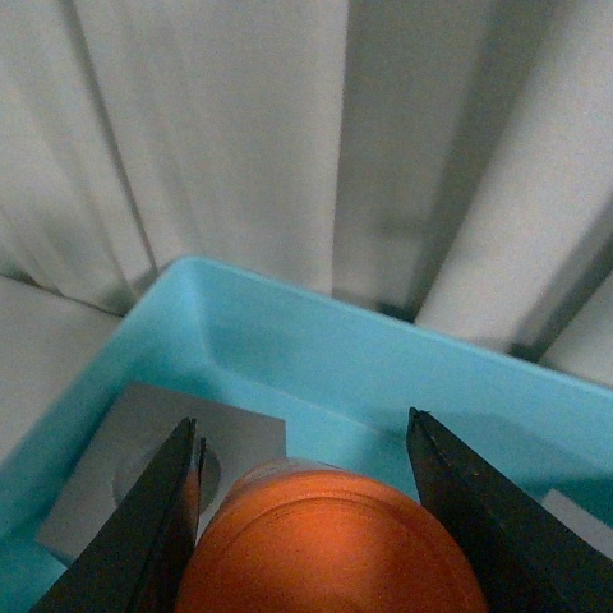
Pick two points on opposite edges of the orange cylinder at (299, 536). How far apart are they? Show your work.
True size ~ 3.6 cm
Edge pixels: (202, 536), (450, 536)
Size in the image = 450 - 202 = 248 px
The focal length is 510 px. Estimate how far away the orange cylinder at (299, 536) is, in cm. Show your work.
Distance = focal length * true size / size in the image = 510 * 3.6 / 248 = 7.4 cm
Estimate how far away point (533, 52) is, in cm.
14.4
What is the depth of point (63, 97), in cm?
25.4
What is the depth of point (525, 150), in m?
0.17
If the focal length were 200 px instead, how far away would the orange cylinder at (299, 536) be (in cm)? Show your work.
Distance = focal length * true size / size in the image = 200 * 3.6 / 248 = 2.9 cm
